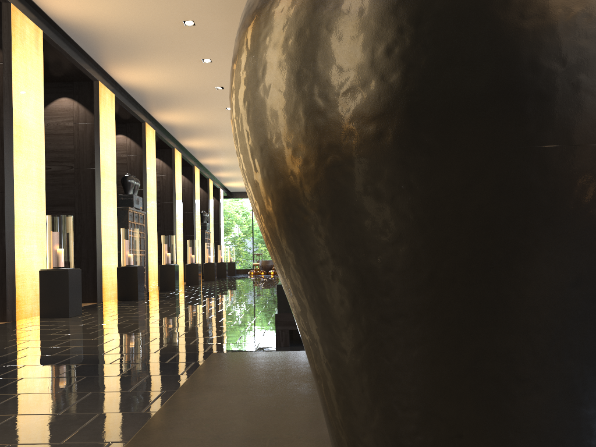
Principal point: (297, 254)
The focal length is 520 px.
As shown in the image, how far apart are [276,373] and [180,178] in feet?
52.4

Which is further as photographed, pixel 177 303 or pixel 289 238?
pixel 177 303

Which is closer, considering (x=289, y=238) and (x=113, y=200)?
(x=289, y=238)

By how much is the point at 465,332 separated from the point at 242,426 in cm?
46

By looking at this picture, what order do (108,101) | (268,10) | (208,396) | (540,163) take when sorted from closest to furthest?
1. (540,163)
2. (268,10)
3. (208,396)
4. (108,101)

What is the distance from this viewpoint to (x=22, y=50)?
7021 mm

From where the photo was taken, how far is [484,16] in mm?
198

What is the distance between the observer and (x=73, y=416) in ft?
8.00

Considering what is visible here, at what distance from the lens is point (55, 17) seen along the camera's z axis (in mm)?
7630

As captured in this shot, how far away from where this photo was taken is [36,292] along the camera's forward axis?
7.25 metres

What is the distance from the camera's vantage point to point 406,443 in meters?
0.27

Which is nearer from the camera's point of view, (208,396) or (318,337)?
(318,337)

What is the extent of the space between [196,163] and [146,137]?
20.0 ft

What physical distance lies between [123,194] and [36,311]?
18.9 feet

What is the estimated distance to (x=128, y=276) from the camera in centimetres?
988

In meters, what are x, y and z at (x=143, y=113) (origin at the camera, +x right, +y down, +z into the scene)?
(-3.74, -3.40, 12.48)

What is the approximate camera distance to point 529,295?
0.74ft

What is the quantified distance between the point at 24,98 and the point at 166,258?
6.24m

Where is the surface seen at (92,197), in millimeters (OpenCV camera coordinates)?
(-3813, -1049, 9575)

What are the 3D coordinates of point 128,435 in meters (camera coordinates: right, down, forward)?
(-0.70, 0.76, 2.15)

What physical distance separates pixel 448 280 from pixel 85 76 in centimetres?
1043

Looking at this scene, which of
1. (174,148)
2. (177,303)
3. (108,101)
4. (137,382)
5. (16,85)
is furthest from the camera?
(174,148)

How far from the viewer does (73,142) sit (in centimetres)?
958
